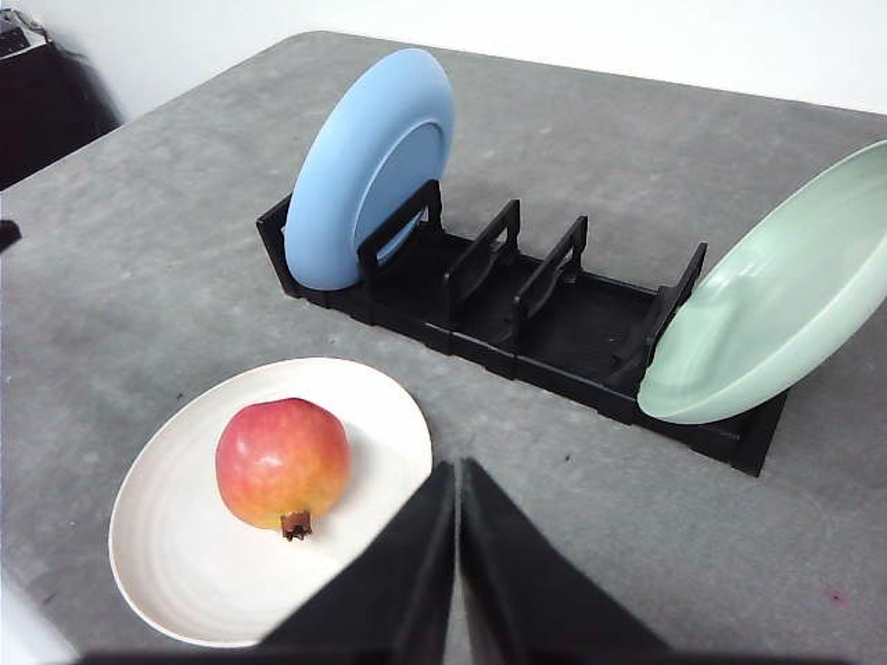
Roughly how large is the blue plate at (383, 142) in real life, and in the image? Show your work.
Actual size ~ 18.2 cm
Edge pixels: (289, 267), (443, 71)
Apparent size = sqrt((443 - 289)**2 + (267 - 71)**2) = 249 px
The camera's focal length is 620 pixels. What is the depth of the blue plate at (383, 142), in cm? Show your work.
Depth = focal length * actual size / apparent size = 620 * 18.2 / 249 = 45.3 cm
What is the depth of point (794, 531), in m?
0.355
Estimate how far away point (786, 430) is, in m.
0.401
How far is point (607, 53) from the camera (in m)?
0.772
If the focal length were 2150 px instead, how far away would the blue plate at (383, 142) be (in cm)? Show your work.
Depth = focal length * actual size / apparent size = 2150 * 18.2 / 249 = 157.1 cm
